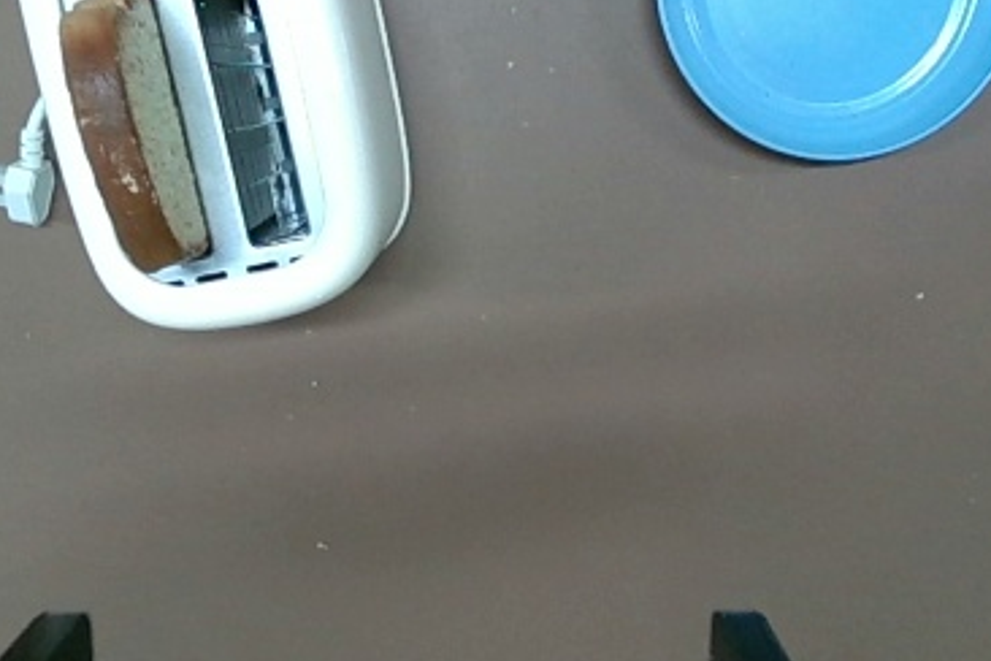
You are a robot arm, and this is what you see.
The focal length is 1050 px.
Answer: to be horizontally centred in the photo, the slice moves right.
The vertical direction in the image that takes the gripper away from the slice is down.
